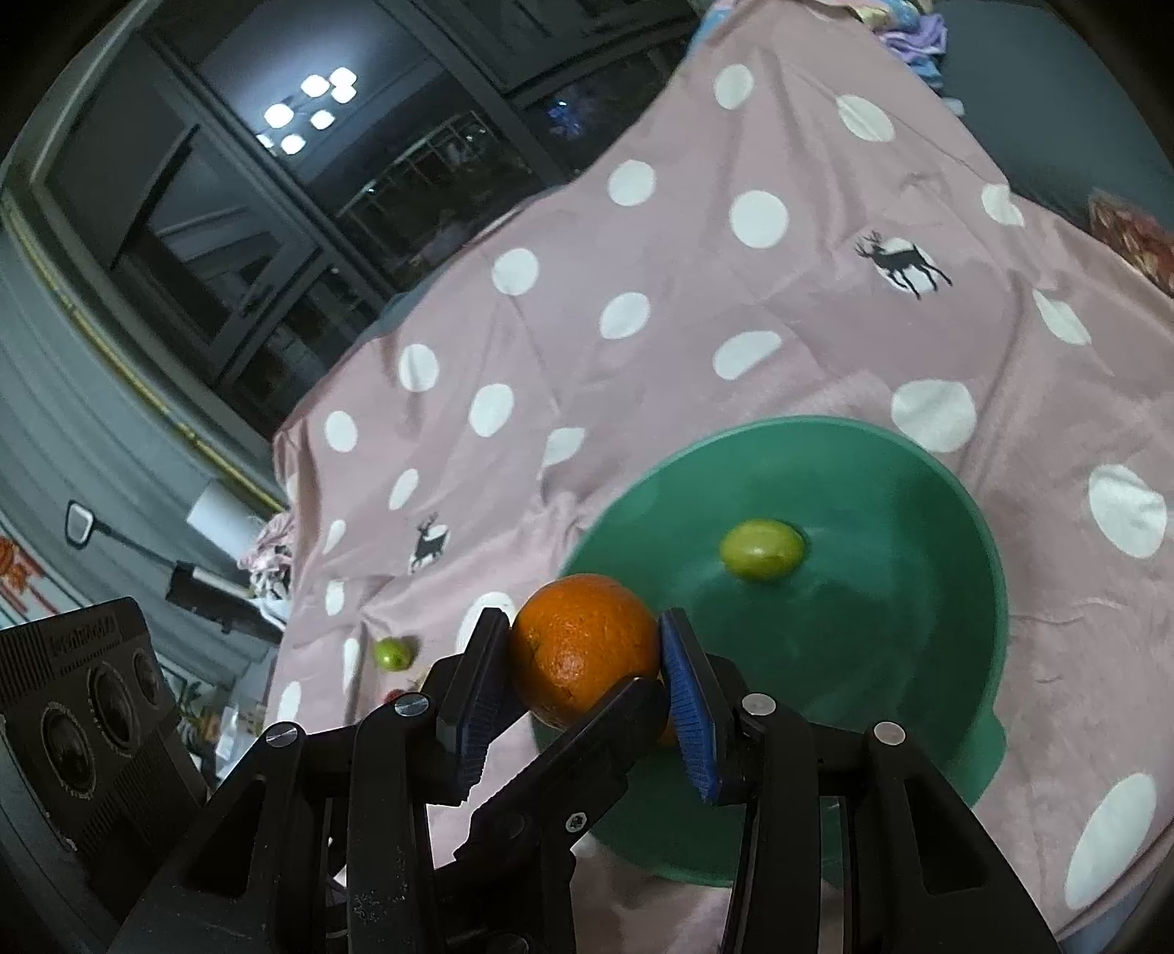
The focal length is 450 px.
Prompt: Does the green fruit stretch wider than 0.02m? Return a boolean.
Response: true

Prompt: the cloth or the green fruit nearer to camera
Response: the green fruit

